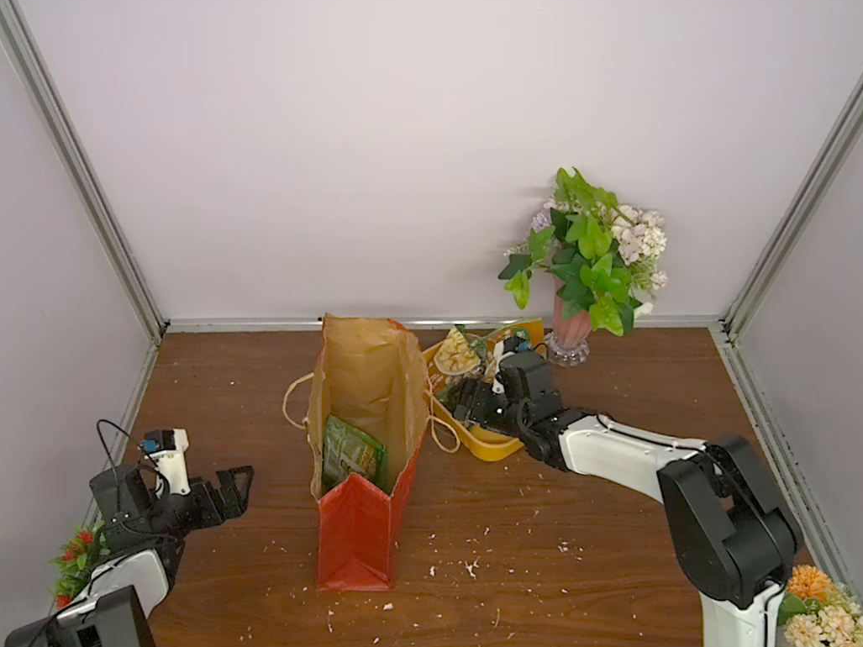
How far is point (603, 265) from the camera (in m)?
0.857
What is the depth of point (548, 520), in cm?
96.4
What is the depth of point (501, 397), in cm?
89.3
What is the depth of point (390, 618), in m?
0.867
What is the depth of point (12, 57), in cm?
83.8
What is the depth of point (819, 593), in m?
0.770
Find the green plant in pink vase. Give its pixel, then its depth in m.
(600, 252), 0.903 m
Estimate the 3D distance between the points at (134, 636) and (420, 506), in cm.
57.1
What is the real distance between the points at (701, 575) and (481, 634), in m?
0.385
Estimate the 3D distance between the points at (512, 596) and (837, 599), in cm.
40.4
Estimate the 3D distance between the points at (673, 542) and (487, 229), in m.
0.663
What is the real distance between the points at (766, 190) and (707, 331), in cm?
31.3
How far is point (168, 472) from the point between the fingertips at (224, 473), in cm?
11.2
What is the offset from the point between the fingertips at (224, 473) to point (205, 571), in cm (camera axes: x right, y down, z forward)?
-3.4, 15.2, 1.3
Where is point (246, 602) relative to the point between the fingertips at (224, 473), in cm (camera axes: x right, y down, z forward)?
4.1, 18.3, -3.1
